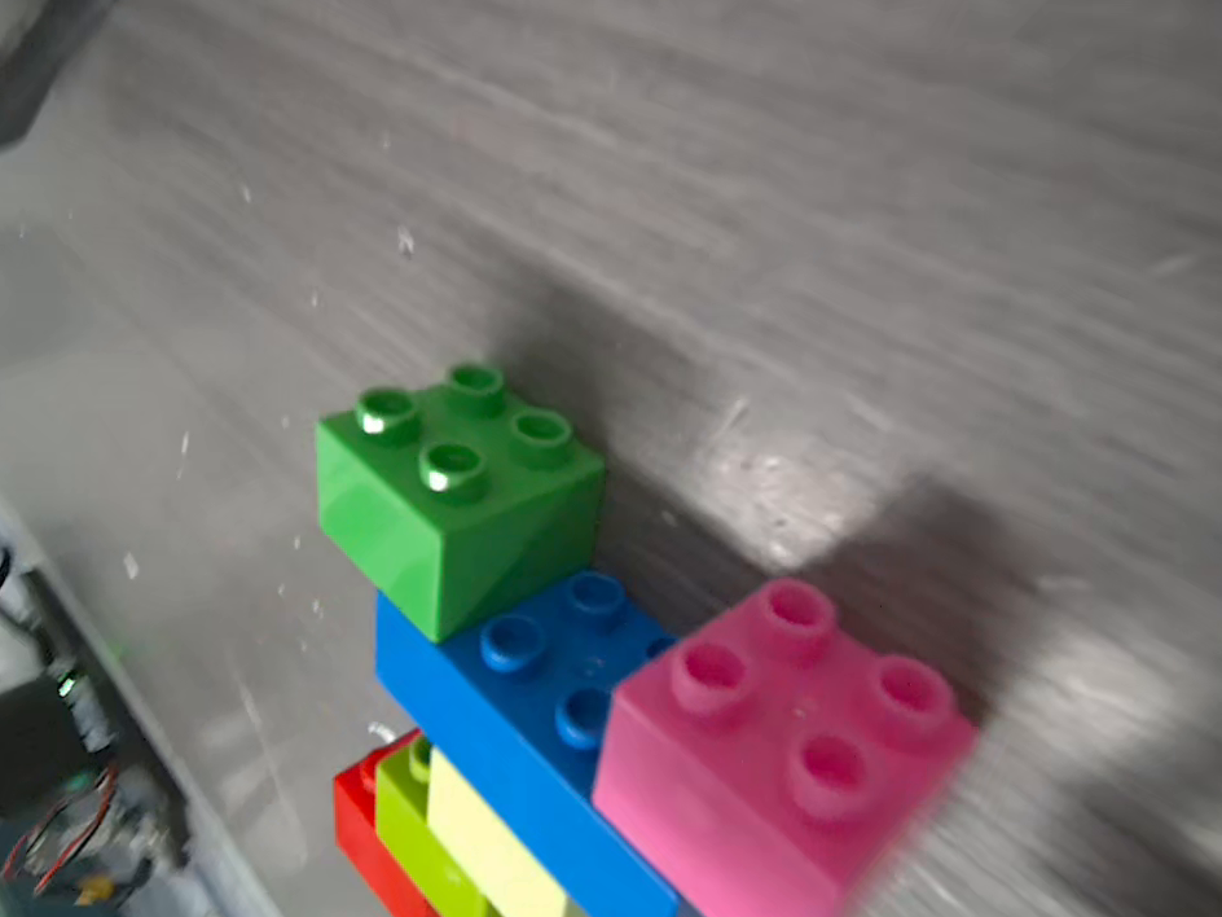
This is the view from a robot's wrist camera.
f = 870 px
**Question:** Would you mind estimating how wide the pink brick seen at x=786, y=742 is, in cm? No need to be exact. Write numbers in words.
**Answer:** Three centimetres

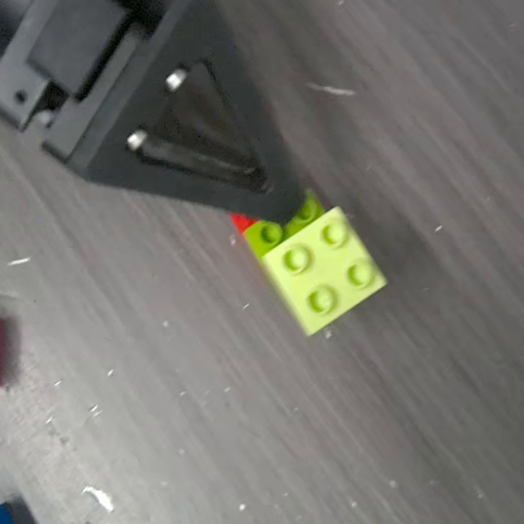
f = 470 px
**Question:** Would you mind estimating how wide the brighter lime square studded brick seen at x=322, y=269 is, in cm? No need to be exact. Write numbers in words.
**Answer:** Three centimetres

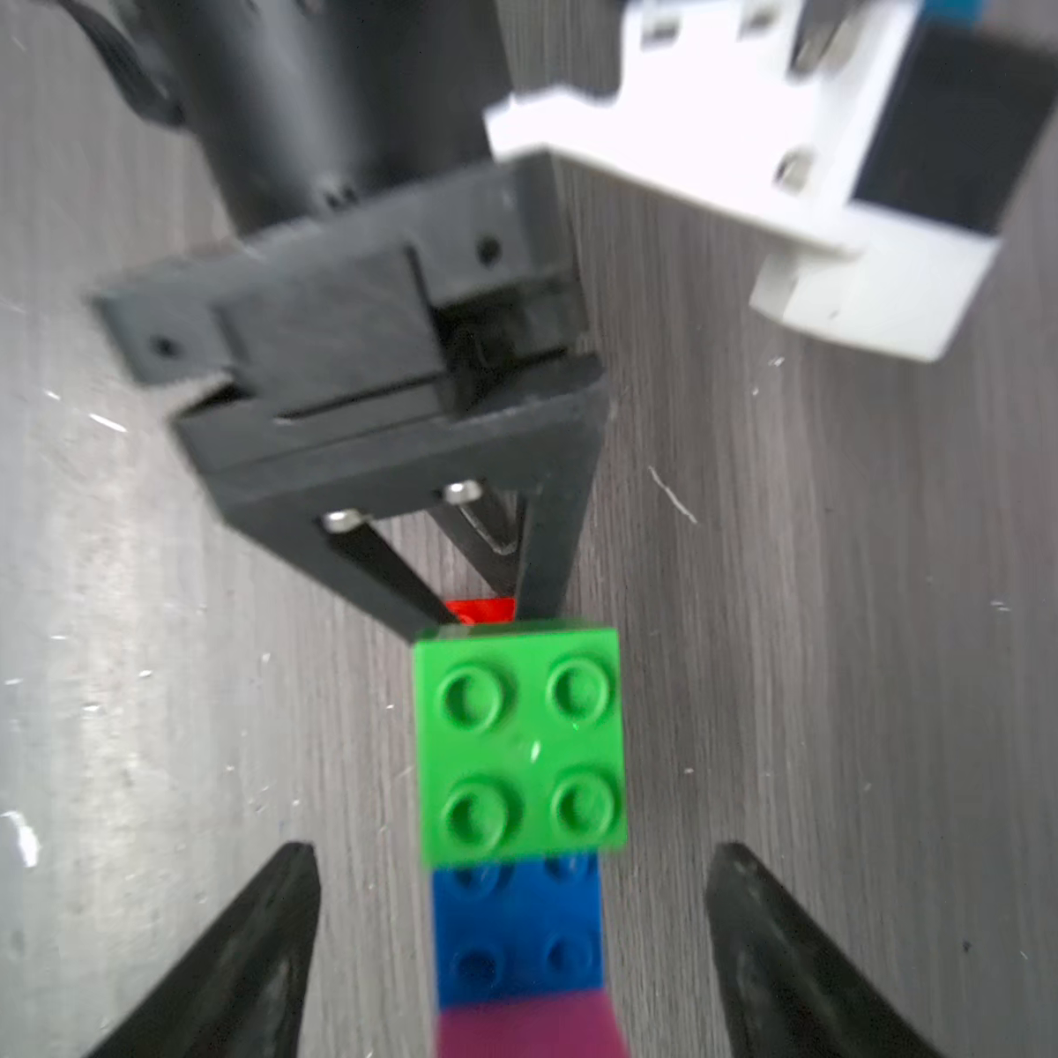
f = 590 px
**Question:** Would you mind estimating how wide the green square brick seen at x=515, y=689 is, in cm? No need to be exact. Write numbers in words.
**Answer:** Three centimetres

